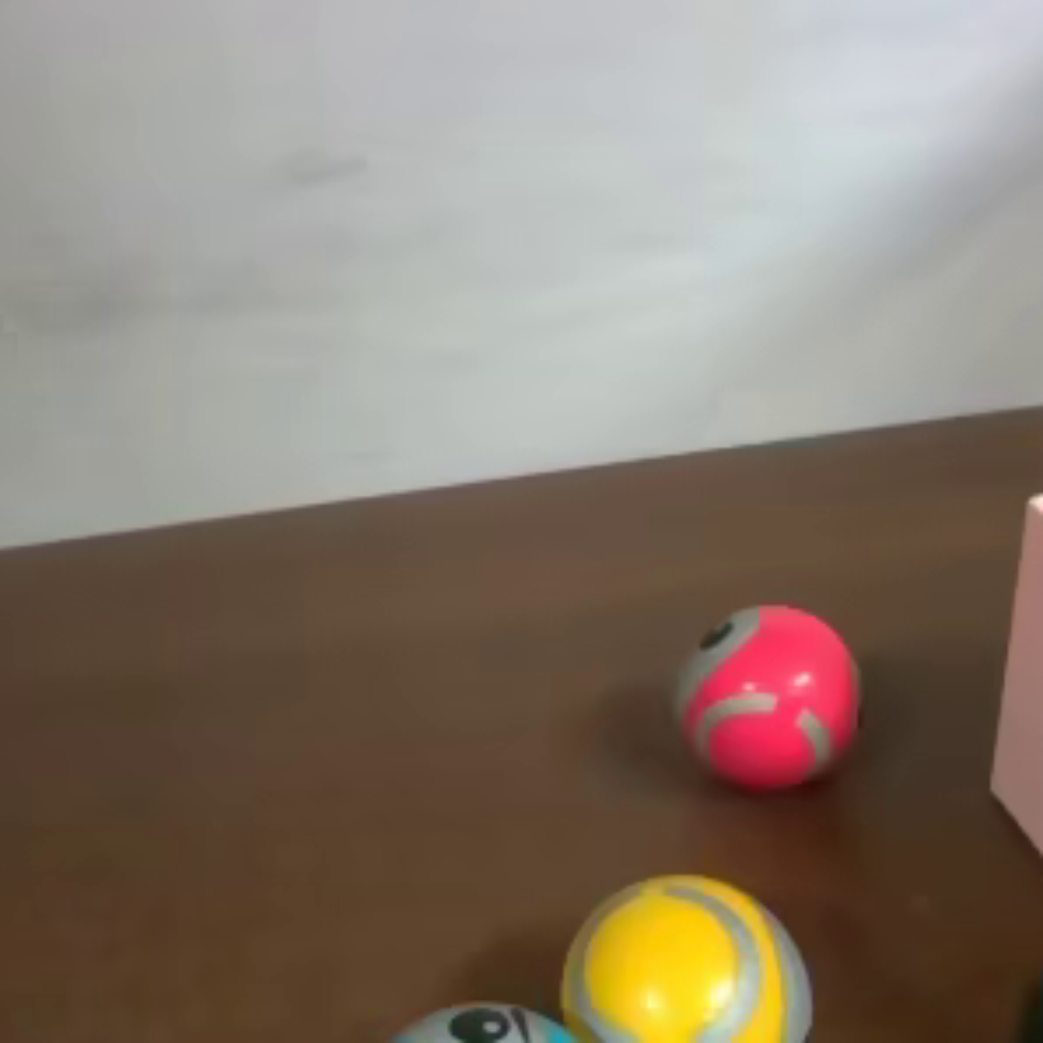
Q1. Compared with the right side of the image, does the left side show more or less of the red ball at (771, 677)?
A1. less

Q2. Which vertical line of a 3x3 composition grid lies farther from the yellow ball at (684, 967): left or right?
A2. left

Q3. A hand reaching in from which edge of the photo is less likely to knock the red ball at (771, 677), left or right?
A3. left

